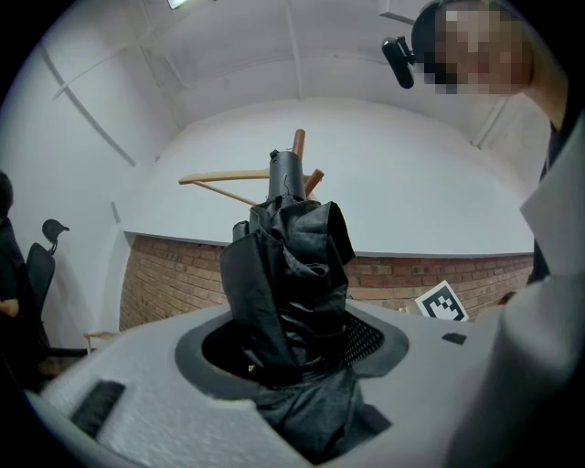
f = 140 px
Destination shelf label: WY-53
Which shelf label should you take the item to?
WY-53
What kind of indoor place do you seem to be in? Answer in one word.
Office
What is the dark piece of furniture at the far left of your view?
An office chair
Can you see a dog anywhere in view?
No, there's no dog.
I'm trying to figure out if the point at (298,141) or point (234,115) is closer to the camera. Which?
The point at (298,141).
Can you tell how far point (375,314) is from the camera?
Approximately 7.2cm.
What's the distance from my viewpoint to point (370,190)?
Approximately 62.4cm.
So how far is point (375,314) from the point at (298,141)?
Approximately 42.5cm.
